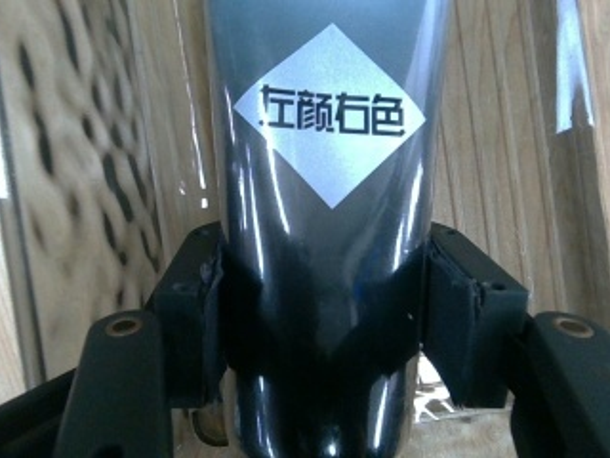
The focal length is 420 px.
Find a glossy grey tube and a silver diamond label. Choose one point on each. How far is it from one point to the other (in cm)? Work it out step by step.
Glossy grey tube: at (326, 71), depth ≈ 7.2 cm
Silver diamond label: at (334, 117), depth ≈ 7.2 cm
Offset in the image plane ≈ 0.8 cm
Depth offset = 7.2 - 7.2 = 0.0 cm
Straight-line distance = √(offset in the image plane² + depth offset²) = √(0.8² + 0.0²) = 0.8 cm
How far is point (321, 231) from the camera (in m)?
0.07
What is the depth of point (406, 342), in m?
0.08
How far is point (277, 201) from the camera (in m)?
0.07
